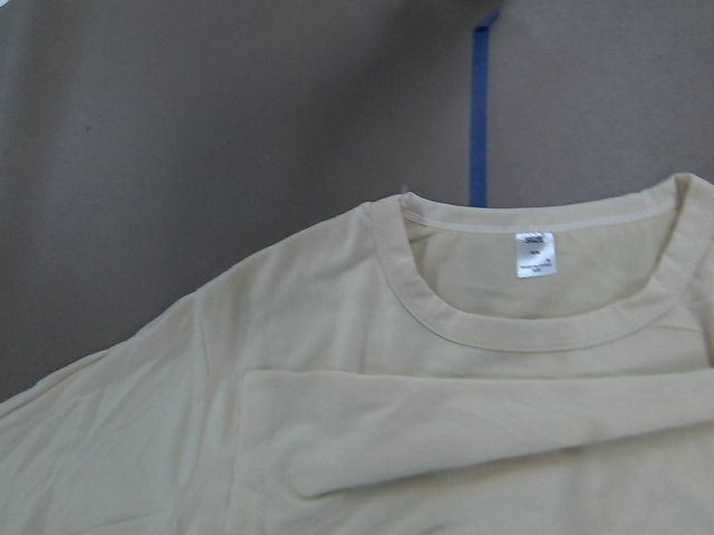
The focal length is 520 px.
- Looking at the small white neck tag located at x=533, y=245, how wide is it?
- 2.1 cm
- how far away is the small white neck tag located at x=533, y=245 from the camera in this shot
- 29.4 cm
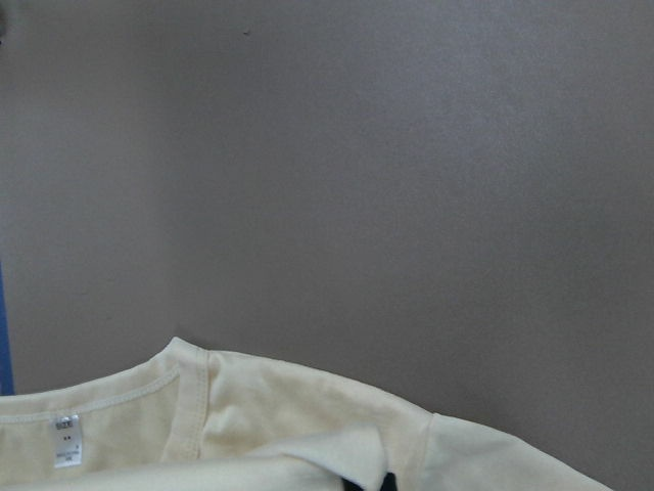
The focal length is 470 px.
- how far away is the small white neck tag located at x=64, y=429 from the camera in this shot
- 26.1 cm
